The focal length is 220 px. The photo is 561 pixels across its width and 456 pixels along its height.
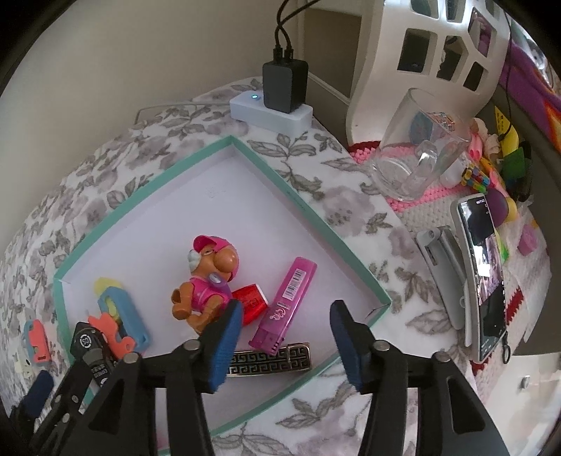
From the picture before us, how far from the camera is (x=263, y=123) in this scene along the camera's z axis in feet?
0.833

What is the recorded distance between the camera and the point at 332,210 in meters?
0.207

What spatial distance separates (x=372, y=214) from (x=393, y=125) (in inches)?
3.90

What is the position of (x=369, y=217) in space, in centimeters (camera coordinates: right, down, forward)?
(8.5, -3.0, 20.3)

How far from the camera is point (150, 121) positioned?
0.293 meters

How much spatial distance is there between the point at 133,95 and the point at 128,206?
293mm

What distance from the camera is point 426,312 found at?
164 millimetres

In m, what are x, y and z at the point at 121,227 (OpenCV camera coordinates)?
(-0.186, -0.023, 0.195)

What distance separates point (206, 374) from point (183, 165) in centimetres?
21.1

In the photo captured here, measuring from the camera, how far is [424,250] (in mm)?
190

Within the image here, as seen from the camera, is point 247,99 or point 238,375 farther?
point 247,99

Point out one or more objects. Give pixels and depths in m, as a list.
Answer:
- red tube (250, 298): 0.151 m
- toy pup (207, 281): 0.137 m
- patterned metal clip (270, 358): 0.139 m
- pink lighter (283, 302): 0.151 m

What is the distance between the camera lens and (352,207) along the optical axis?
8.19 inches

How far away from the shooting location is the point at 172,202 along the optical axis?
21.0 centimetres

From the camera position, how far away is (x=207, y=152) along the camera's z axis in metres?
0.211

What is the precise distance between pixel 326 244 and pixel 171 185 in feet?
0.578

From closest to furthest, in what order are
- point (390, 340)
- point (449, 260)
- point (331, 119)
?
1. point (390, 340)
2. point (449, 260)
3. point (331, 119)

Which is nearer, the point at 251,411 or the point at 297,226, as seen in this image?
the point at 251,411
